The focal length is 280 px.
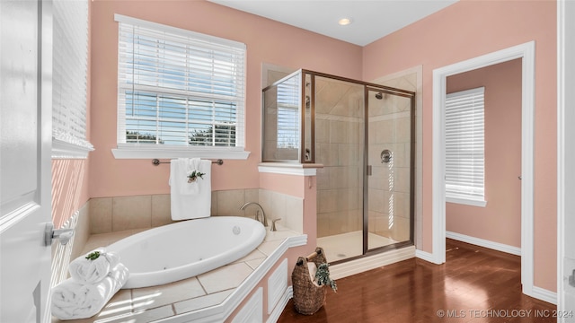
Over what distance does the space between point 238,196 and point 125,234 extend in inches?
42.1

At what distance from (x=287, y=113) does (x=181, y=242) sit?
150 centimetres

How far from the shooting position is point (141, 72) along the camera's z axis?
2523 millimetres

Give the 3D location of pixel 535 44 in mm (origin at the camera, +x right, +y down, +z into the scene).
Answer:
(2035, -960, 2316)

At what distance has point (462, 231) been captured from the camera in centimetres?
390

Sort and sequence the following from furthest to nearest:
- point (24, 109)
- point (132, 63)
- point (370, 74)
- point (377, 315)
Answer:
point (370, 74) > point (132, 63) > point (377, 315) > point (24, 109)

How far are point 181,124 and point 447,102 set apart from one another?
143 inches

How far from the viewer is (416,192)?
10.7 feet

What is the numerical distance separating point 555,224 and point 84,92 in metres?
3.70

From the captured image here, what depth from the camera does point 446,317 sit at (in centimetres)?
202

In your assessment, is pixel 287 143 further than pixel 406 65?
No

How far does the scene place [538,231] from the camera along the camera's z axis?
2295mm

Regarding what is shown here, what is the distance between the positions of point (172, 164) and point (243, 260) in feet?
4.08

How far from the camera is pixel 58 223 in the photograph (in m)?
1.36

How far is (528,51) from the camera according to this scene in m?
2.35

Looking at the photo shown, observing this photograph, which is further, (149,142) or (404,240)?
(404,240)

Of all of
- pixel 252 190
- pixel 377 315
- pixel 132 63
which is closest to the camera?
pixel 377 315

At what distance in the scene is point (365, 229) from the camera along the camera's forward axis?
303 centimetres

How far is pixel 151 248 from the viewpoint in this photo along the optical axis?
7.13 ft

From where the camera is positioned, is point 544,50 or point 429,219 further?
point 429,219

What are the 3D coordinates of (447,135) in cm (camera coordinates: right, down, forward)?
(232, -37, 409)

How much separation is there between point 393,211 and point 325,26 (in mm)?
2328

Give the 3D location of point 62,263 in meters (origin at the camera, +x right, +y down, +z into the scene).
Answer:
(-1.11, 0.50, 1.39)
